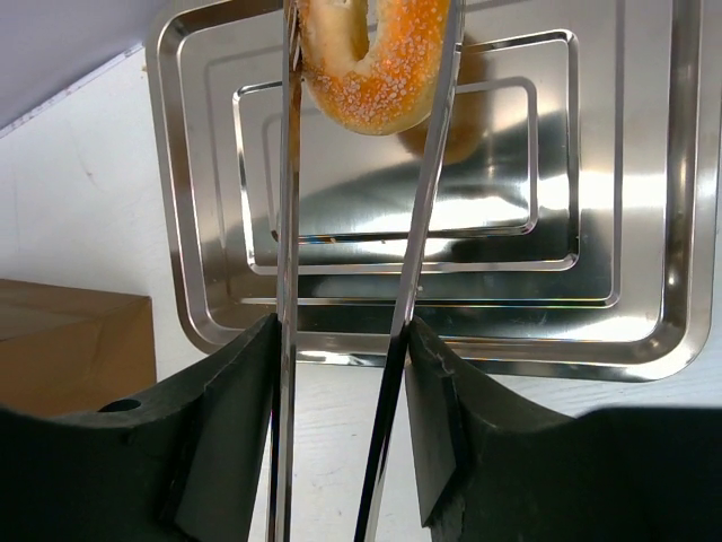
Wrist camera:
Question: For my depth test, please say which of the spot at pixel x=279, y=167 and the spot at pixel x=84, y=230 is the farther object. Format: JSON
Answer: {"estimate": "spot at pixel x=84, y=230"}

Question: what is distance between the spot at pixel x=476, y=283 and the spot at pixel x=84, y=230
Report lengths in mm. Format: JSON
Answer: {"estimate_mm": 335}

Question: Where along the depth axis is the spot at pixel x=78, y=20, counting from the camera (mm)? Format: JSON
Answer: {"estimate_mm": 299}

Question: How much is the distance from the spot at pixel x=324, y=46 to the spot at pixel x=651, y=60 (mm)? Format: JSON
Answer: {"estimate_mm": 184}

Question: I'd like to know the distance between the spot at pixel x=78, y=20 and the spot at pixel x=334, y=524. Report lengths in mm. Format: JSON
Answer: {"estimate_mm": 410}

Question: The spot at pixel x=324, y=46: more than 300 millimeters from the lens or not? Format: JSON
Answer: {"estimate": false}

